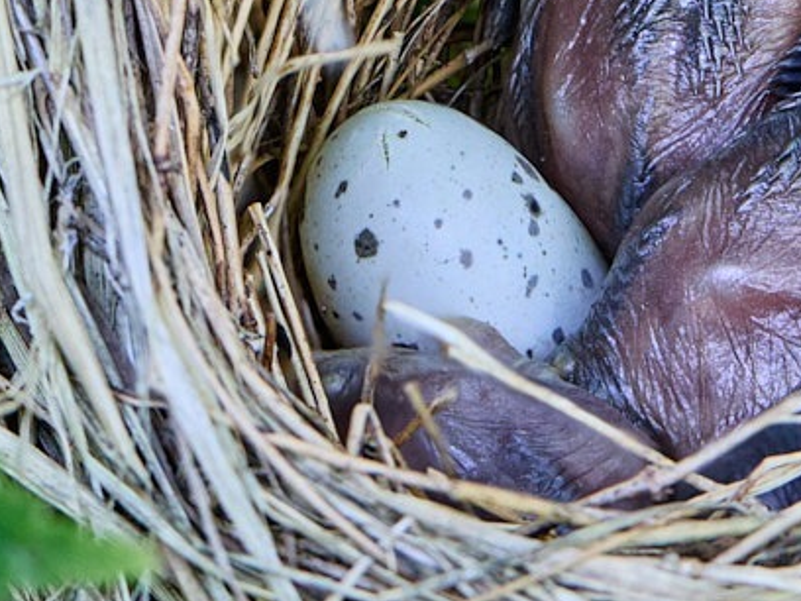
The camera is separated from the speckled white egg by 16.4 centimeters.
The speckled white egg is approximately 1.5 centimeters in width.
